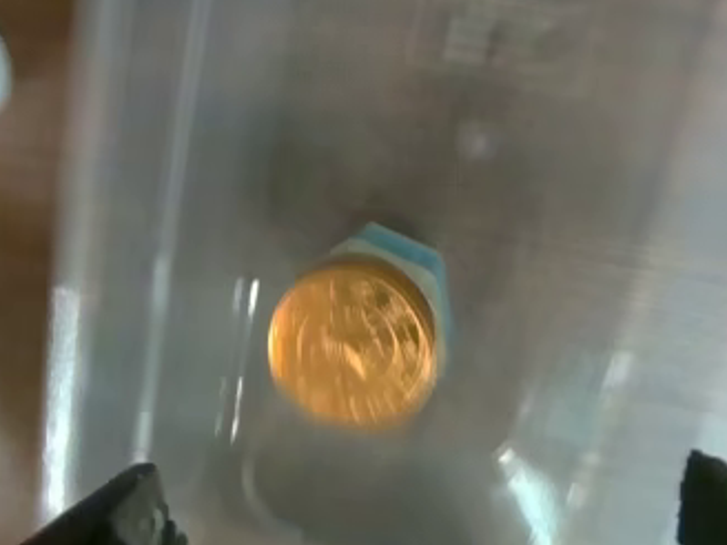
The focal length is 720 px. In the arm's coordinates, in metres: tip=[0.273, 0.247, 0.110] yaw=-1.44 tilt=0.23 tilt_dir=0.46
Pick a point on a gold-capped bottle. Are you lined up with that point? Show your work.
Gold-capped bottle: pixel (351, 344)
Where the gripper would land: (419, 326)
Offset right in the image: about -0.016 m
Offset up in the image: about -0.004 m
Image right, in the arm's axes = (cos(yaw), sin(yaw)) = (cos(-1.44), sin(-1.44)) = (0.130, -0.991)
Image up, in the arm's axes = (-sin(yaw), cos(yaw)) = (0.991, 0.130)
Move = offset right * image right + offset up * image up = -0.016 * (0.130, -0.991) + (-0.004) * (0.991, 0.130) = (-0.006, 0.015) m
Target = tip + move = (0.273, 0.247) + (-0.006, 0.015) = (0.267, 0.262) m
Length of the move = sqrt((-0.006)^2 + 0.015^2) = 0.016 m
Lined up (within 0.02 m)? 0.016 < 0.02, so yes
